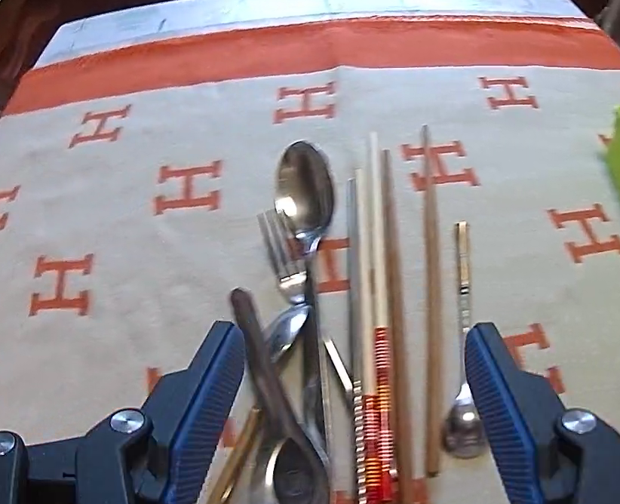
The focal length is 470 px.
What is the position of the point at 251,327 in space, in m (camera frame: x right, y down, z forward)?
(-0.028, 0.036, 0.217)

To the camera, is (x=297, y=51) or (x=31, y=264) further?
(x=297, y=51)

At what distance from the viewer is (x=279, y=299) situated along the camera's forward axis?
259 millimetres

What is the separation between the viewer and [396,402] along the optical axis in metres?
0.22

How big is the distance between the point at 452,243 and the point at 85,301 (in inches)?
9.00

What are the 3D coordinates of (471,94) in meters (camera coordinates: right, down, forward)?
(0.133, -0.130, 0.351)

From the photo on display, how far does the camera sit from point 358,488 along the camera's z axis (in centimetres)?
19.5

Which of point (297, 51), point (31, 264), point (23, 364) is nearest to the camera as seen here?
point (23, 364)

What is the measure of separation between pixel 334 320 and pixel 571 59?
1.187ft

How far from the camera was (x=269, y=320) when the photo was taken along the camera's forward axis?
0.827 feet

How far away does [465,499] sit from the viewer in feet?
0.63

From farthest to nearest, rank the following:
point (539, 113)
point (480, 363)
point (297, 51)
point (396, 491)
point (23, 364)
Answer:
point (297, 51) → point (539, 113) → point (23, 364) → point (396, 491) → point (480, 363)

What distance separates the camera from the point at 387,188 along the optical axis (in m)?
0.30

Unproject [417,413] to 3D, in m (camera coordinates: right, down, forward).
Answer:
(0.052, 0.082, 0.218)

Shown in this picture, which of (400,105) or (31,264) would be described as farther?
(400,105)

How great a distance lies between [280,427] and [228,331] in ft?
0.38

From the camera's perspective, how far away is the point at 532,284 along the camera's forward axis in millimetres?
252

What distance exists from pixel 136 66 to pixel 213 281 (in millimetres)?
258

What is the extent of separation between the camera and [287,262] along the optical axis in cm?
27.0

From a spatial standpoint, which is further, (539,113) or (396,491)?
(539,113)

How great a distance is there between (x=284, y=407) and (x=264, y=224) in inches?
4.62

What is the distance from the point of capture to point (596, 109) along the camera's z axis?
1.114 feet

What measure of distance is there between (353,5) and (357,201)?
280mm
